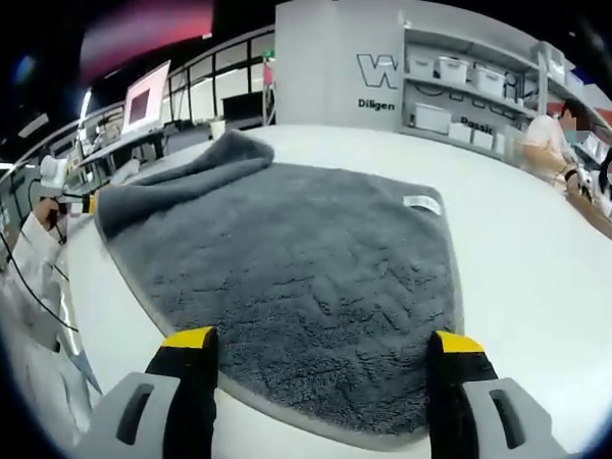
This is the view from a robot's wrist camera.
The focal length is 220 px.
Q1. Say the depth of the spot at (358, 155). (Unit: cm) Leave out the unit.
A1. 46.8

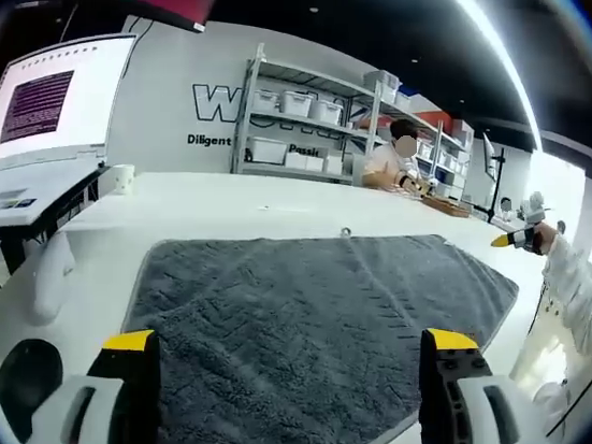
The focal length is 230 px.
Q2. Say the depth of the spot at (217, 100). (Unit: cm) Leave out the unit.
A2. 266.6

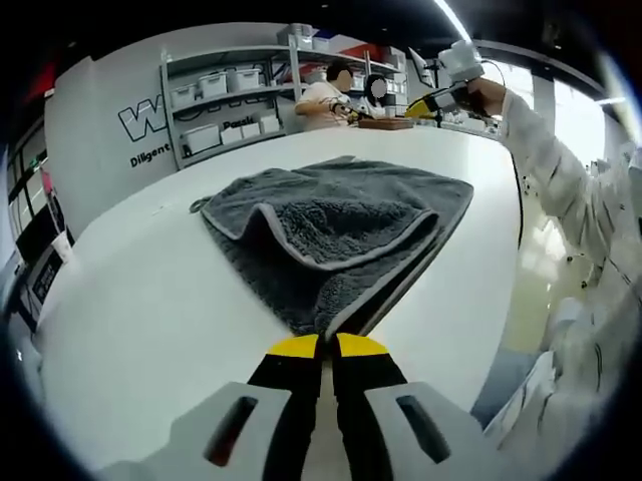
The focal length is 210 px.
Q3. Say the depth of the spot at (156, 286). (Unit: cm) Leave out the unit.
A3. 17.6

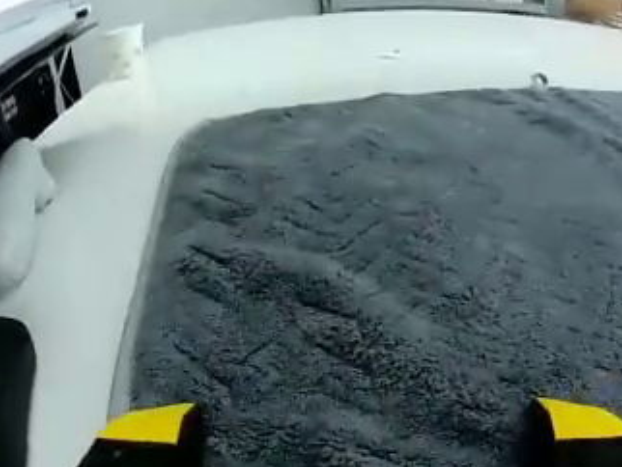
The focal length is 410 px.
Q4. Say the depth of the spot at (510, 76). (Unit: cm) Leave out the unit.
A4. 42.1

